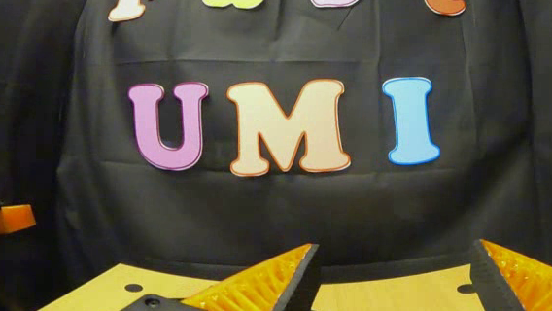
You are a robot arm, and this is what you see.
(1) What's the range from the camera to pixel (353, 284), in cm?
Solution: 74.8 centimeters
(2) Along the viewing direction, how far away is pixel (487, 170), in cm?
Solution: 86.2 centimeters
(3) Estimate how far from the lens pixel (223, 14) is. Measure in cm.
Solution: 94.6 centimeters
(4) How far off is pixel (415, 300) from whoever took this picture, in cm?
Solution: 60.1 centimeters
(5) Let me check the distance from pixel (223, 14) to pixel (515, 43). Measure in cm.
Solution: 104.0 centimeters
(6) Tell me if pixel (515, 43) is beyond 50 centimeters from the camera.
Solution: Yep
